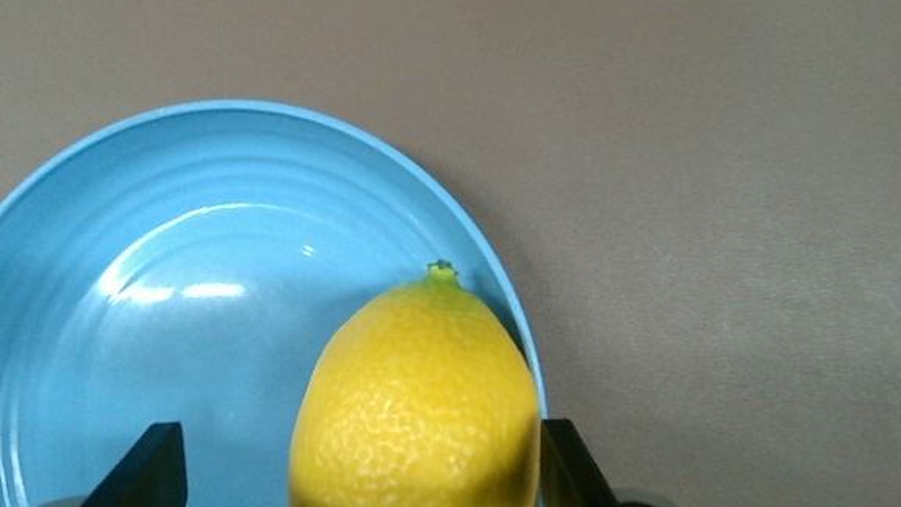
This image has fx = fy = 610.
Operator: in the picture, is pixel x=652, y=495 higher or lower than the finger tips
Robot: lower
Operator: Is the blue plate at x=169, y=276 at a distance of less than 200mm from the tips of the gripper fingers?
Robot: yep
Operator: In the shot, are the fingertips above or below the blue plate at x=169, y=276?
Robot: below
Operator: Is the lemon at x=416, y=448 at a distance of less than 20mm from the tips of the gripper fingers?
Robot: nope
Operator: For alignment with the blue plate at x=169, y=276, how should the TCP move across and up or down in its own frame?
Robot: left by 66mm, up by 34mm
